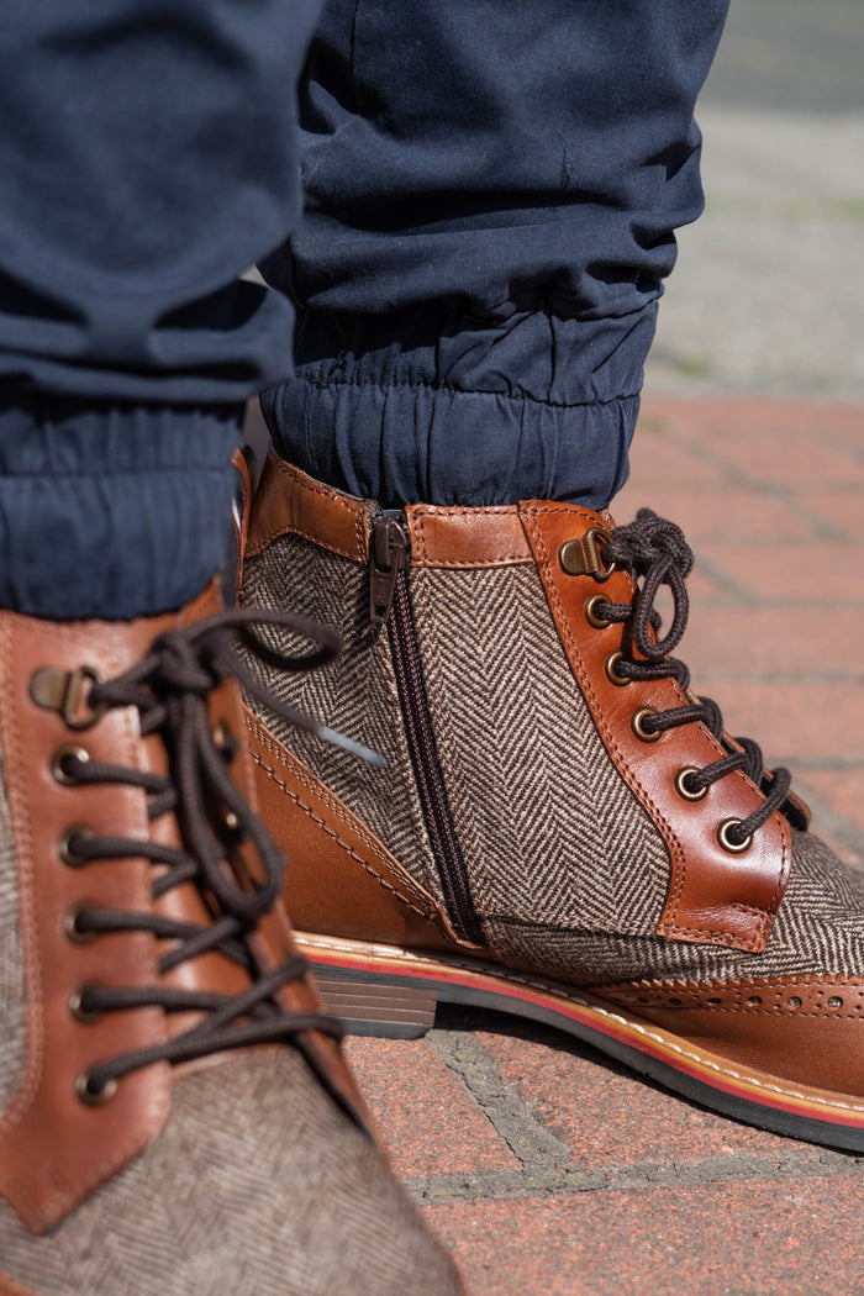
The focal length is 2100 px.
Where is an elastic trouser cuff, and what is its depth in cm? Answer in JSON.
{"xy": [464, 409], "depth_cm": 63.4}
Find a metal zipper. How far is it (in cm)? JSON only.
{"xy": [416, 714], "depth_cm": 64.9}
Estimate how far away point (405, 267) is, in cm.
62.5
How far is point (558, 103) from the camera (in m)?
0.622
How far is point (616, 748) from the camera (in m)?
0.645
